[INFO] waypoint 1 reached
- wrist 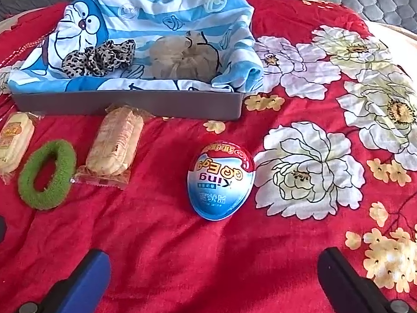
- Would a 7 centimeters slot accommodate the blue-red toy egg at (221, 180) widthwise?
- yes
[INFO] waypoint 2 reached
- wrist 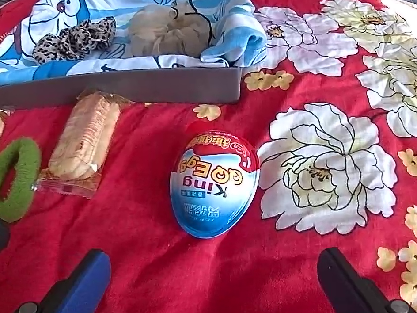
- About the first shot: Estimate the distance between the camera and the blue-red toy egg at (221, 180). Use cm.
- approximately 20.1 centimeters
